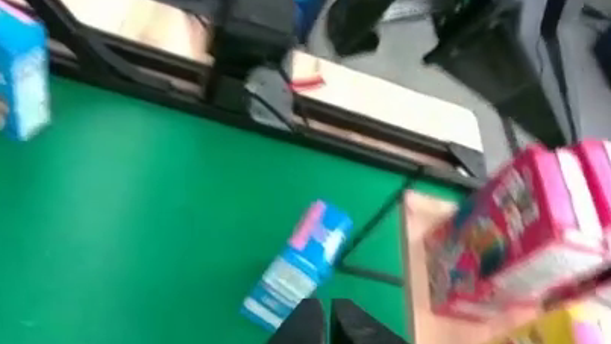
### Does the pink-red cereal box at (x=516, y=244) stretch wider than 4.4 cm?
Yes.

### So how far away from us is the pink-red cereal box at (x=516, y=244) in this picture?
30.2 cm.

